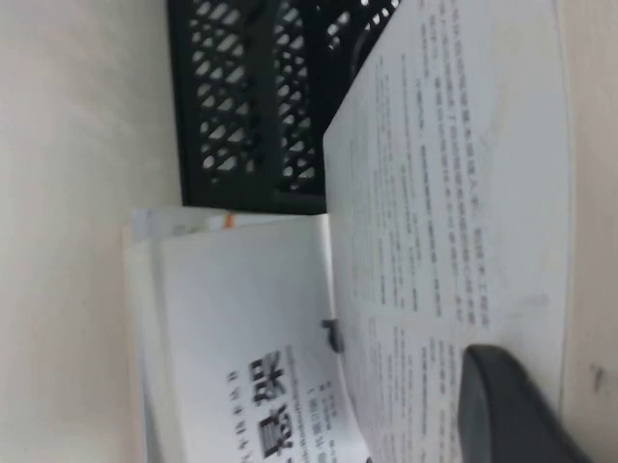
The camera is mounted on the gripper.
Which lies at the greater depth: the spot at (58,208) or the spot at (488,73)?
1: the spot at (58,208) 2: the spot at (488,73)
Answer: 1: the spot at (58,208)
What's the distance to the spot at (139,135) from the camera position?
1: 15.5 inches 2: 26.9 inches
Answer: 1: 15.5 inches
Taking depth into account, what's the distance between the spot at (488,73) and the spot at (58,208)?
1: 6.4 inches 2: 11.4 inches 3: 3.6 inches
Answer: 2: 11.4 inches
